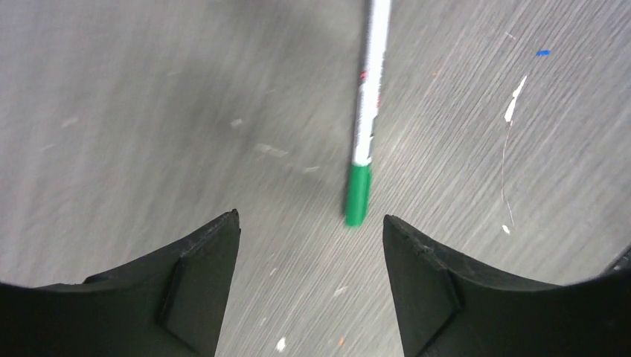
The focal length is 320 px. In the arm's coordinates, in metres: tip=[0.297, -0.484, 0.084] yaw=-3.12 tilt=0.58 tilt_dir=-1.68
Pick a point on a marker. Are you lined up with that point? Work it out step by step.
Marker: at (360, 178)
Spot straight below the gripper: (304, 184)
Error right in the image ~ 0.033 m
Error up in the image ~ 0.006 m
Image right, in the arm's axes = (cos(yaw), sin(yaw)) = (cos(-3.12), sin(-3.12)) = (-1.000, -0.022)
Image up, in the arm's axes = (-sin(yaw), cos(yaw)) = (0.022, -1.000)
Move = error right * image right + error up * image up = 0.033 * (-1.000, -0.022) + 0.006 * (0.022, -1.000) = (-0.033, -0.007) m
Target = tip + move = (0.297, -0.484) + (-0.033, -0.007) = (0.264, -0.491) m
Length of the move = sqrt((-0.033)**2 + (-0.007)**2) = 0.034 m
Lined up (within 0.02 m)? 0.034 >= 0.02, so no
